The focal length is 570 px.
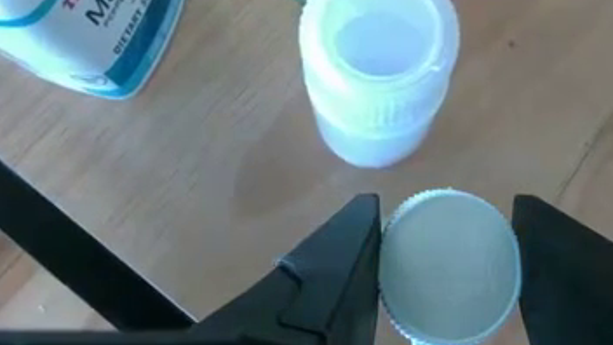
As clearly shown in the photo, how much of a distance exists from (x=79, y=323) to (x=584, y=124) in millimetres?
267

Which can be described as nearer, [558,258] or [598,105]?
[558,258]

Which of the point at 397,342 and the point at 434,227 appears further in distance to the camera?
the point at 397,342

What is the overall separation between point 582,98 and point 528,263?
90 mm

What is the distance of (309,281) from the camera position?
72 millimetres

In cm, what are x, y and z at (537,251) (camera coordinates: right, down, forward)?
(3.7, 1.3, 8.6)

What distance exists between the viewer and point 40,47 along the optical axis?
5.28 inches

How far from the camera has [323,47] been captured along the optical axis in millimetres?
109

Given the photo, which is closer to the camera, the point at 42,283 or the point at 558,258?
the point at 558,258

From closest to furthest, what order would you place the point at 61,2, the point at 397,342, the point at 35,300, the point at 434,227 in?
the point at 434,227
the point at 61,2
the point at 397,342
the point at 35,300

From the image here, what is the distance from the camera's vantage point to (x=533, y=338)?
0.294 feet

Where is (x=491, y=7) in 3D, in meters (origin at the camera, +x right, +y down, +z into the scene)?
(0.058, -0.051, 0.166)

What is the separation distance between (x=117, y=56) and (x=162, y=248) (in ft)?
0.173

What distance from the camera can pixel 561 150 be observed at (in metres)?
0.156

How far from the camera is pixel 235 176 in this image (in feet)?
0.547

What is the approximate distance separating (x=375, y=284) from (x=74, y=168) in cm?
11.3

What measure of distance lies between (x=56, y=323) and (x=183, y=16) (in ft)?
0.671

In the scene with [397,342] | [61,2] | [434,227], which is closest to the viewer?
[434,227]

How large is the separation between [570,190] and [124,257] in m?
0.233

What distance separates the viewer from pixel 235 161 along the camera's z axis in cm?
16.8

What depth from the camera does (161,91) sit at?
0.570ft

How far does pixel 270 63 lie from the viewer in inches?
6.74

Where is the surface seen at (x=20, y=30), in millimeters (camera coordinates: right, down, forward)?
(-58, -30, 125)
